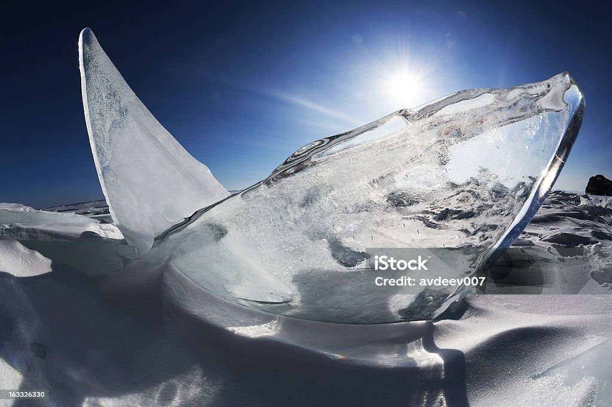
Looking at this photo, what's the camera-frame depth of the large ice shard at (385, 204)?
75.6 cm
